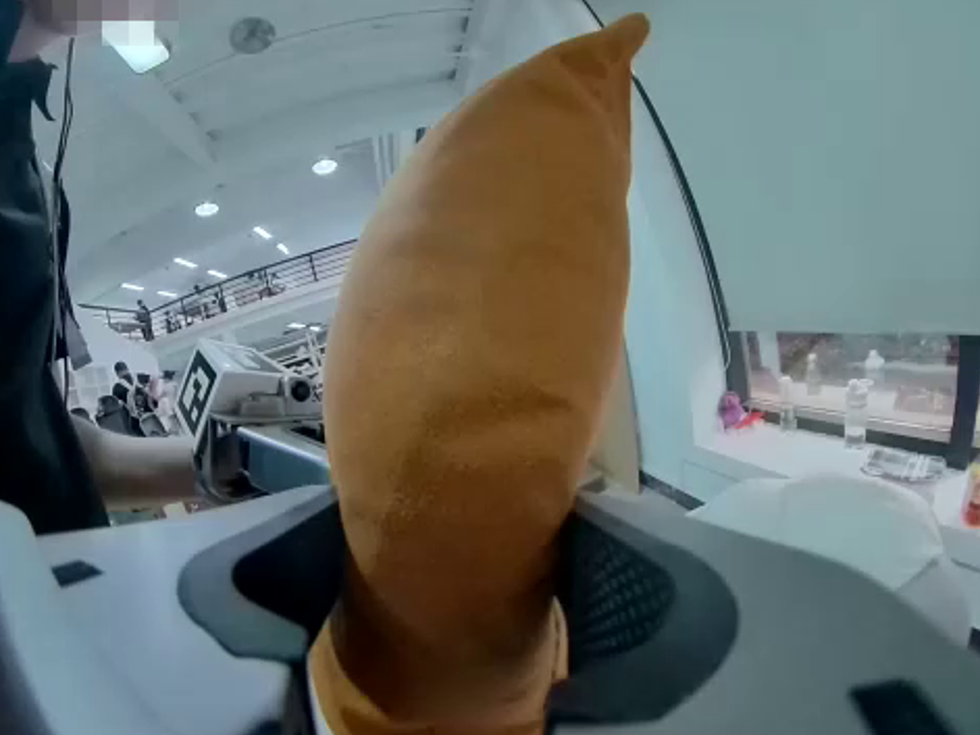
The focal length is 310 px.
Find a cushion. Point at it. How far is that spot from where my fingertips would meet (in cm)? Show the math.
Where the fingertips would meet: pixel (437, 489), depth ≈ 10.7 cm
Cushion: pixel (471, 436), depth ≈ 8.0 cm
Ahead = object depth - fingertip depth = 8.0 - 10.7 = -2.7 cm
Right of the fingertips ≈ 1.1 cm
Down from the fingertips ≈ -2.8 cm
Total distance = √(ahead² + right² + down²) = √((-2.7)² + 1.1² + (-2.8)²) = 4.0 cm
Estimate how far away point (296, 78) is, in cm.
153.8
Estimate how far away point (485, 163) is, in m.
0.084
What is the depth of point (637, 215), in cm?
110.0
